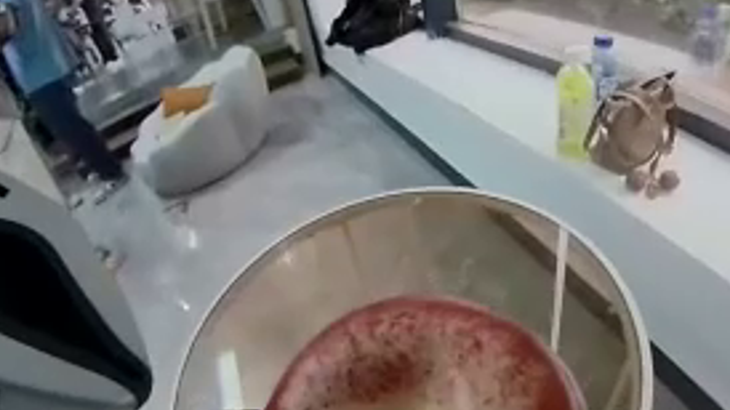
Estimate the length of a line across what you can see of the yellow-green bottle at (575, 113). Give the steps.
True size ≈ 22.4 cm
Endpoints: (575, 46), (575, 158)
Size in the image = 158 − 46 = 112 px
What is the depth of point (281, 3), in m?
3.237
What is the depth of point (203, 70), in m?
2.256
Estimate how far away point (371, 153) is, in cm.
185.1
